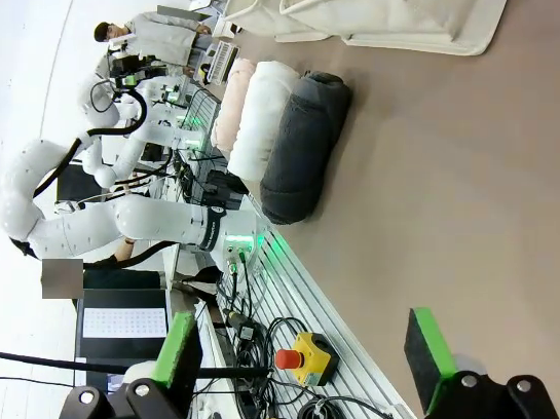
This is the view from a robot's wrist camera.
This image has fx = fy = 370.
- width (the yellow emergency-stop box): 3.8 inches
